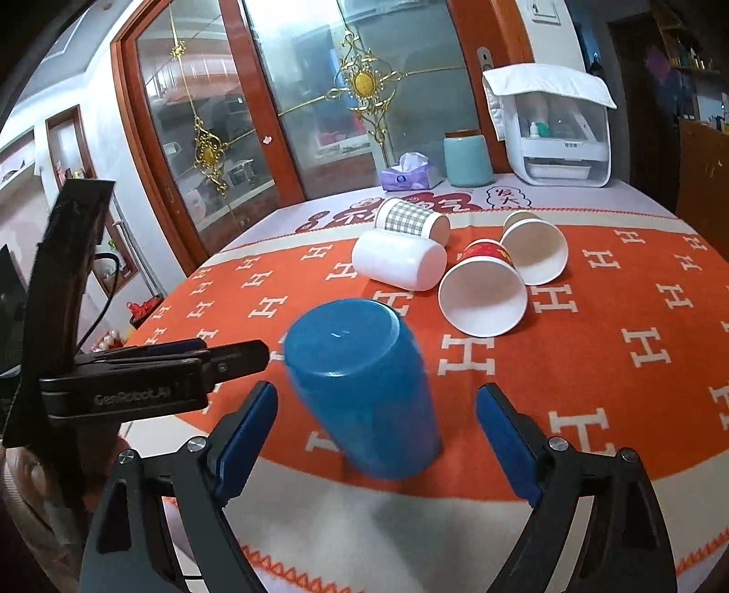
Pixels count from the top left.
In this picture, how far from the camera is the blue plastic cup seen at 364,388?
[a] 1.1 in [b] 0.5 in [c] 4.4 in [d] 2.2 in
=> [c]
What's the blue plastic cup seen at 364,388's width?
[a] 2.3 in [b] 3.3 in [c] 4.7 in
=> [a]
